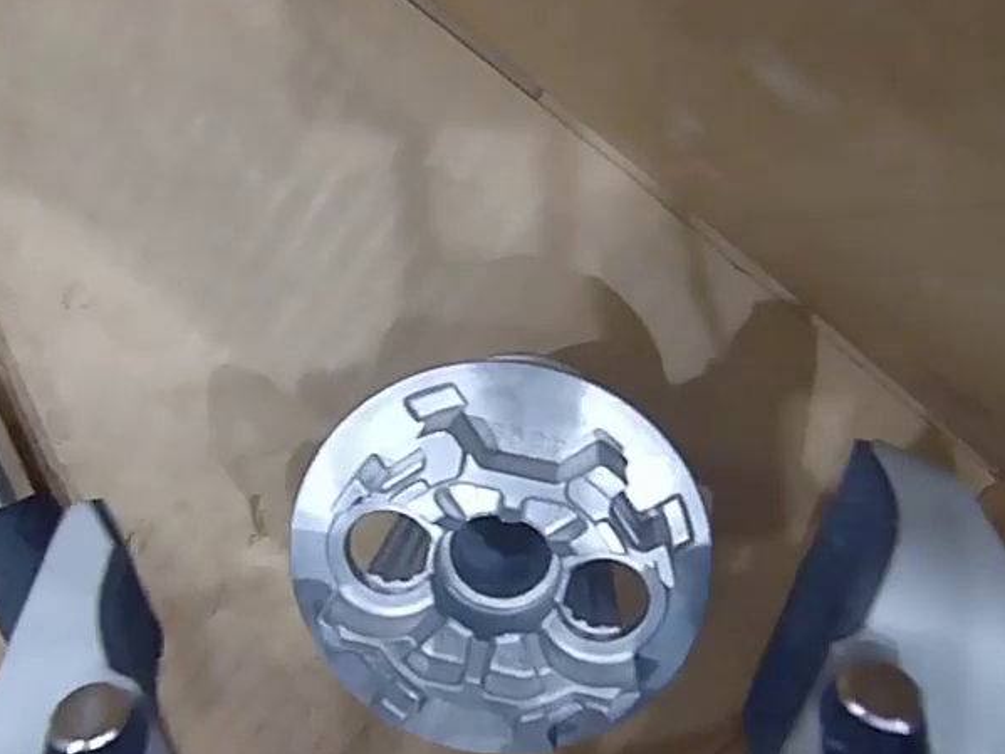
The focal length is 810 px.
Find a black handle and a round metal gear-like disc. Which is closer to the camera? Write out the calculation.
Black handle: at (4, 565), depth ~ 16.8 cm
Round metal gear-like disc: at (495, 602), depth ~ 11.0 cm
Comparison: 11.0 < 16.8
Closer: round metal gear-like disc
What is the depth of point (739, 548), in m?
0.172
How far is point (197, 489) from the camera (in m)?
0.178
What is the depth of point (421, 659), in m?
0.113
